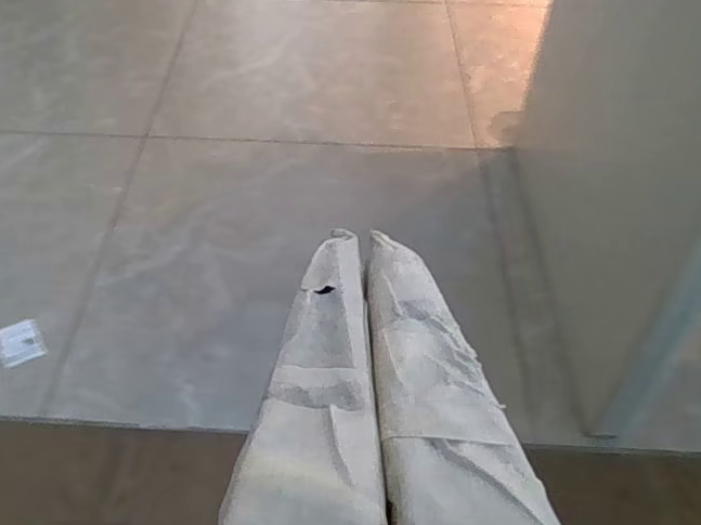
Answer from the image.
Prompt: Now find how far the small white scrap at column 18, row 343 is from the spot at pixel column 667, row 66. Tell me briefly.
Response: approx 0.871 meters

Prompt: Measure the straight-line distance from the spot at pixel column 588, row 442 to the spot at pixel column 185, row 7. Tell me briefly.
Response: approx 1.393 meters

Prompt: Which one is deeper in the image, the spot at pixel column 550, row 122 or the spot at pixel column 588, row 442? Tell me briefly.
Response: It would be the spot at pixel column 550, row 122.

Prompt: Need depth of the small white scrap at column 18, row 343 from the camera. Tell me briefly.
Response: 0.948 meters or so.

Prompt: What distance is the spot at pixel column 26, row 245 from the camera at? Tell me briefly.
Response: 1.090 meters, roughly.

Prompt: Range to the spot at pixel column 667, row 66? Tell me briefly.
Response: The spot at pixel column 667, row 66 sits about 0.757 meters away.

